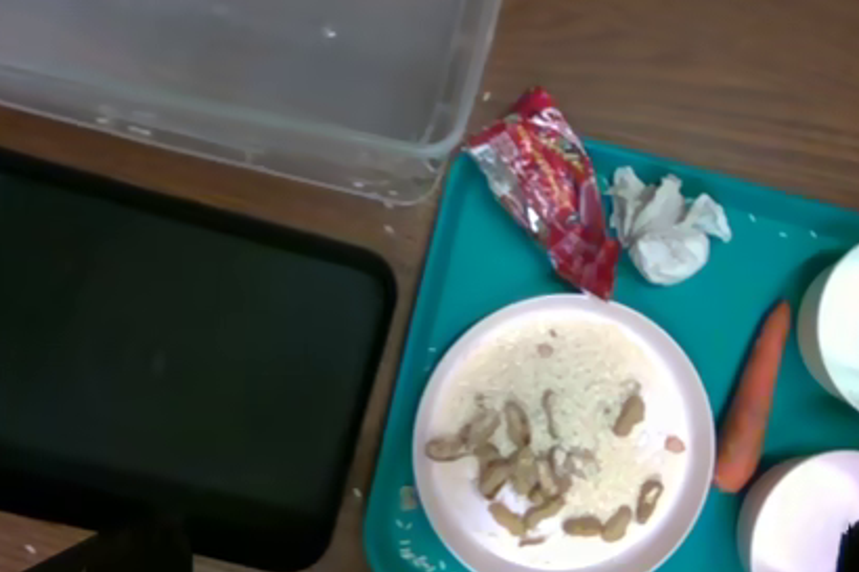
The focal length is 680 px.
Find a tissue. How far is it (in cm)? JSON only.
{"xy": [667, 227], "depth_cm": 42.3}
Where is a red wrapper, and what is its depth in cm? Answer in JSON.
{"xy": [545, 191], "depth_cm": 41.8}
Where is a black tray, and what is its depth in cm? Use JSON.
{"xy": [137, 346], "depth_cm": 40.6}
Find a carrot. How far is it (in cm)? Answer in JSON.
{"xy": [753, 399], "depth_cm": 42.9}
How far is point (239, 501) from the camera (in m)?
0.407
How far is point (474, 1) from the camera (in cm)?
43.9
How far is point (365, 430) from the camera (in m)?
0.418
